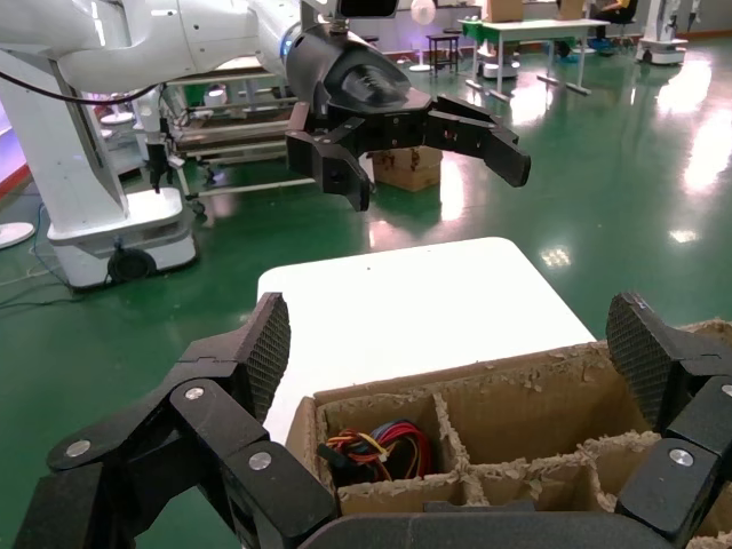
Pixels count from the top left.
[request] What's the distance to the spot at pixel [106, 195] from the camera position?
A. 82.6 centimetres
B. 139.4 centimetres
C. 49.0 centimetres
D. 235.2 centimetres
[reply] D
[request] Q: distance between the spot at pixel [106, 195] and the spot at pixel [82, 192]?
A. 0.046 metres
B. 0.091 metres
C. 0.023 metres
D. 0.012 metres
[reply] B
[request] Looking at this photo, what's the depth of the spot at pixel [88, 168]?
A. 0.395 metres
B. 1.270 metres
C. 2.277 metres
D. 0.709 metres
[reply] C
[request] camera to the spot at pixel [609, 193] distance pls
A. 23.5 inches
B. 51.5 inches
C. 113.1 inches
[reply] C
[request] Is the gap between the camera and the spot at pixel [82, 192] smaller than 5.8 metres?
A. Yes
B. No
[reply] A
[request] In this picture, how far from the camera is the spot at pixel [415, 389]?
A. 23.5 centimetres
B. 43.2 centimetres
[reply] B
